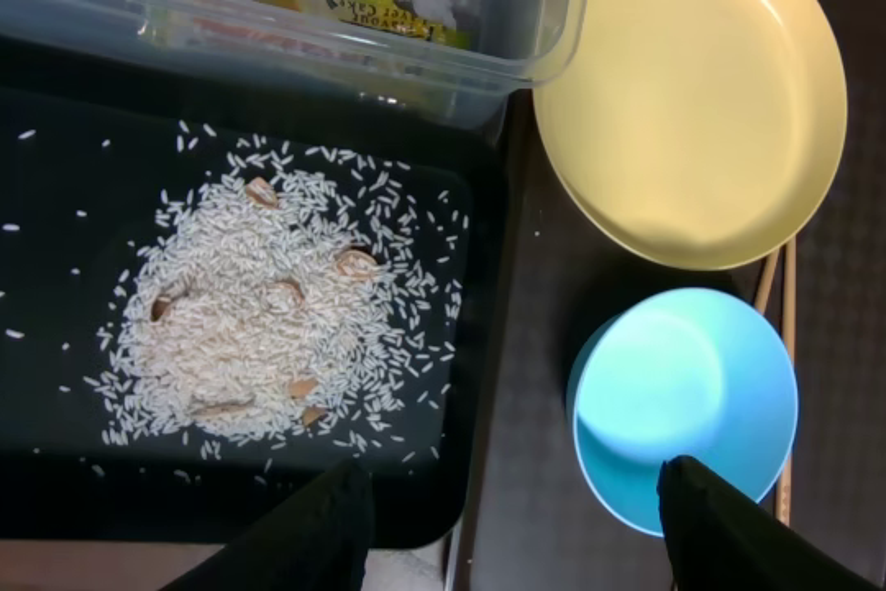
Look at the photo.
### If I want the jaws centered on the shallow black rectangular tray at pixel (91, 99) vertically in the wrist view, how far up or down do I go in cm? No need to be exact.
Shift 5 centimeters up to line up.

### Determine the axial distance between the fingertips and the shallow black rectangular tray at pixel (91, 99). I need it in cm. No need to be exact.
17 centimeters along the approach axis.

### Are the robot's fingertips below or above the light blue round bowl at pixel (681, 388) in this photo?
In the photo, the robot's fingertips are below the light blue round bowl at pixel (681, 388).

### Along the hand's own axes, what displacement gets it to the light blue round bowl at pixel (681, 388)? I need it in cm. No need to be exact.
You'd move 10 centimeters to the right, 11 centimeters down and 18 centimeters forward.

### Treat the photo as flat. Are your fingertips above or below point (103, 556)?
In the photo, the fingertips are above point (103, 556).

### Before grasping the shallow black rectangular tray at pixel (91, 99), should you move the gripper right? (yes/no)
no

